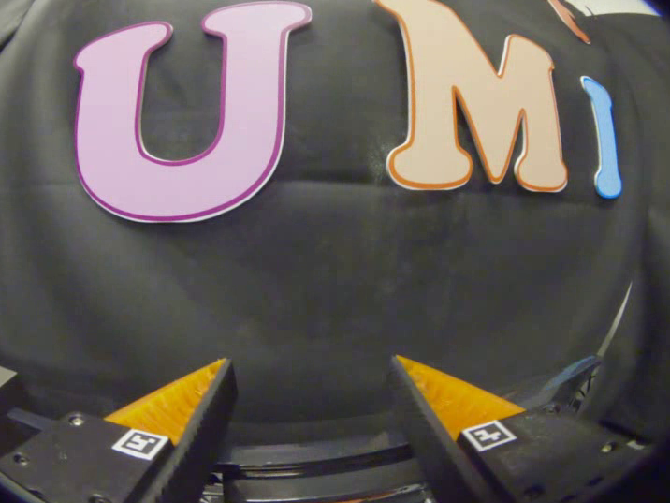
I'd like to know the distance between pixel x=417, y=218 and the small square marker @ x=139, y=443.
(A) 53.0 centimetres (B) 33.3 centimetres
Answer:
B
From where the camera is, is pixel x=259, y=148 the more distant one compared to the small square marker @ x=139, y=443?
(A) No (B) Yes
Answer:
B
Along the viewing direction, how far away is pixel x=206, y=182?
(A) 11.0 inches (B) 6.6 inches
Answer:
A
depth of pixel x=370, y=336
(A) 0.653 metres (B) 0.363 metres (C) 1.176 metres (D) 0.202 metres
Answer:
B
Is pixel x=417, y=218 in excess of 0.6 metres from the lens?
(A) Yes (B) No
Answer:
B
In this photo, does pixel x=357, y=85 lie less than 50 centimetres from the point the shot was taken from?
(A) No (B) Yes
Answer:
B
